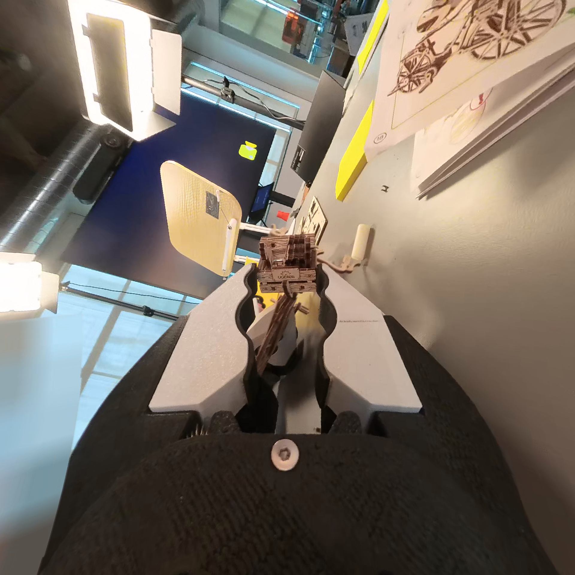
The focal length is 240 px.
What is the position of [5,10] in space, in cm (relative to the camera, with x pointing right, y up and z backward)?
(-245.8, 241.4, -210.5)

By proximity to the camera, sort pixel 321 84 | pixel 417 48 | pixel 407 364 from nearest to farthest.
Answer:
pixel 407 364
pixel 417 48
pixel 321 84

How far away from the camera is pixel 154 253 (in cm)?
159.4

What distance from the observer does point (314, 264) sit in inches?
5.56

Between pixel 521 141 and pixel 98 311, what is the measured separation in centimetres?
346.1

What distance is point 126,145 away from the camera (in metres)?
1.732

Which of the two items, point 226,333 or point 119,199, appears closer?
point 226,333

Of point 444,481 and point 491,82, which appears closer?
point 444,481

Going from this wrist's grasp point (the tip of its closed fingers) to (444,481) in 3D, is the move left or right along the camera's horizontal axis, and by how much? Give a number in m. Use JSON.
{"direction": "right", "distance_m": 0.031}

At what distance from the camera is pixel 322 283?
0.404ft

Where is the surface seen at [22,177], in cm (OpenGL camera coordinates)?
(-286.2, 118.3, -260.1)

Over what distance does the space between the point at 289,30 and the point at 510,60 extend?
6342mm

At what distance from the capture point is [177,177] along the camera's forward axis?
614 millimetres

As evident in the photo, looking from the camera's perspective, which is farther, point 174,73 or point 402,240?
point 174,73

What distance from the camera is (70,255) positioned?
1462 millimetres

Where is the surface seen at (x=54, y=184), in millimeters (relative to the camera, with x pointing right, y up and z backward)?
(-2186, 963, -2265)

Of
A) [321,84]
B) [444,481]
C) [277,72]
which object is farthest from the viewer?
[277,72]

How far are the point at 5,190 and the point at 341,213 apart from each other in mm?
3807

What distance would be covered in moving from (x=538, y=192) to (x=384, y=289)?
8.0 centimetres

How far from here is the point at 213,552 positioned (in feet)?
0.127

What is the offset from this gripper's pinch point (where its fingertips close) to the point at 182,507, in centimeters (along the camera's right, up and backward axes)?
(-1.8, -5.3, 11.0)

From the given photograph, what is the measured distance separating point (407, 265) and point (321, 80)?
565mm

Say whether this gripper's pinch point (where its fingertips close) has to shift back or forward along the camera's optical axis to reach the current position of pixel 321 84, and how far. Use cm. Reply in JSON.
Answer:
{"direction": "forward", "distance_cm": 36.1}

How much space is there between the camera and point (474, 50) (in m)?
0.091

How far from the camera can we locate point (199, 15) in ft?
12.543

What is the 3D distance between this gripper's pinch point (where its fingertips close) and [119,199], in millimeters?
1956

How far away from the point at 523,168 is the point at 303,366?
224mm
